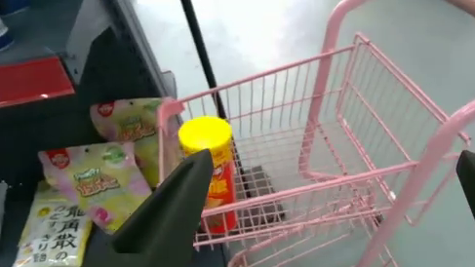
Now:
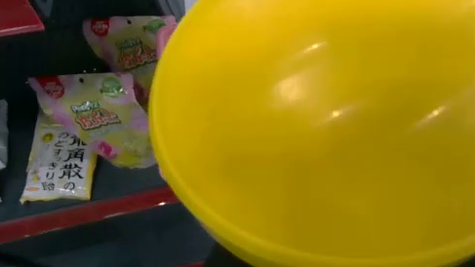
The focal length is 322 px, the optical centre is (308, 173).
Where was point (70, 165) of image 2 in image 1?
[64, 235]
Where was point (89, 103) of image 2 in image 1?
[91, 170]
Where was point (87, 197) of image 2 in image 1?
[77, 265]
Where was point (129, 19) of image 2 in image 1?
[131, 101]
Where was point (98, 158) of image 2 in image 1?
[92, 227]
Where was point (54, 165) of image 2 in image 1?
[47, 236]
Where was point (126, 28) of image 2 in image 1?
[128, 108]
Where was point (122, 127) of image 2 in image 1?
[120, 191]
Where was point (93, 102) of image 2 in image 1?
[95, 169]
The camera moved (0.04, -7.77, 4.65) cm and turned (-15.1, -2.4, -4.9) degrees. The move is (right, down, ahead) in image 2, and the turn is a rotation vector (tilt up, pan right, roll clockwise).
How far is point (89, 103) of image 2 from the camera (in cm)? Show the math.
Same point in image 1: (91, 170)
Lens distortion: small
Corrected for the turn = (91, 170) rotated by (15.1, 2.4, 4.9) degrees = (106, 66)
Parallax in y = 66 - 103 = -37 px
Pixels from centre = 66 - 173 = -107 px
Depth = (focal length * move down - pixels from centre * move ahead) / parallax = (322 * (-7.77) - (-107) * 4.65) / (-37) = (-2501.94 - (-497.55)) / (-37) = -2004.39 / (-37) = 54.2 cm
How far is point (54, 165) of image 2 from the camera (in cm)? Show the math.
Same point in image 1: (47, 236)
Lens distortion: small
Corrected for the turn = (47, 236) rotated by (15.1, 2.4, 4.9) degrees = (70, 129)
Parallax in y = 129 - 165 = -36 px
Pixels from centre = 129 - 173 = -44 px
Depth = (focal length * move down - pixels from centre * move ahead) / parallax = (322 * (-7.77) - (-44) * 4.65) / (-36) = (-2501.94 - (-204.6)) / (-36) = -2297.34 / (-36) = 63.8 cm
